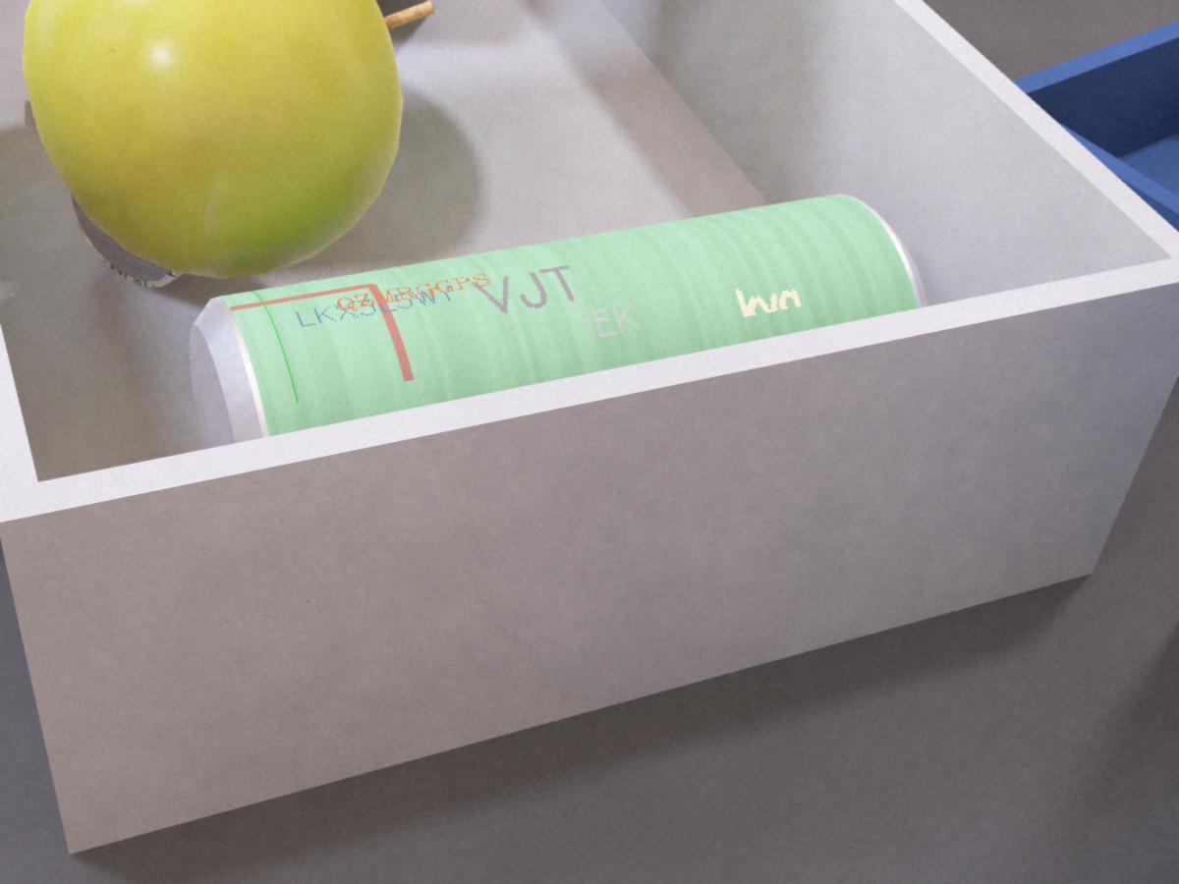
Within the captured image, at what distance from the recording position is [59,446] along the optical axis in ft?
1.056

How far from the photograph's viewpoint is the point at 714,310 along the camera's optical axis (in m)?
0.293

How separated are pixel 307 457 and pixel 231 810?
0.076 m

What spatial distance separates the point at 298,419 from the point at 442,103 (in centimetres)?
18.7

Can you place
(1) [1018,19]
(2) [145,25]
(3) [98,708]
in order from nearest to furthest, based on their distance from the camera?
(3) [98,708], (2) [145,25], (1) [1018,19]

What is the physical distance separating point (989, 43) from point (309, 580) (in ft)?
1.089

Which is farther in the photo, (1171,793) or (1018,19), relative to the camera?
(1018,19)

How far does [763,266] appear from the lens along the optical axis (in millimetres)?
299

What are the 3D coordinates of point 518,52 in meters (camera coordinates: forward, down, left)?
(0.455, -0.109, 0.020)

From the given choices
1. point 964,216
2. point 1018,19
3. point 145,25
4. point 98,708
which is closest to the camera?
point 98,708

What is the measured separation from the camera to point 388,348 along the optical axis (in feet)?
0.898

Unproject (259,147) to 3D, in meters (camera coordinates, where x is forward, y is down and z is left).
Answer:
(0.283, -0.051, 0.058)

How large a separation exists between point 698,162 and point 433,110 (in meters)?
0.071

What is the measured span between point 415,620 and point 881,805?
89mm

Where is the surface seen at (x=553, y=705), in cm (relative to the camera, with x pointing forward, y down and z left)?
(28.3, 4.6, 0.6)

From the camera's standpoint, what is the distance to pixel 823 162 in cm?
38.0

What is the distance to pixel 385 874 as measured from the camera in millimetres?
261

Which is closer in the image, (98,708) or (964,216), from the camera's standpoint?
(98,708)

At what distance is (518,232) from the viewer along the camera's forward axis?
0.390 metres

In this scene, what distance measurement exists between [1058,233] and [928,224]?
0.043 metres

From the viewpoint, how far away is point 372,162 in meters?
0.302

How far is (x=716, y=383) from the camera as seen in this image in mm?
244
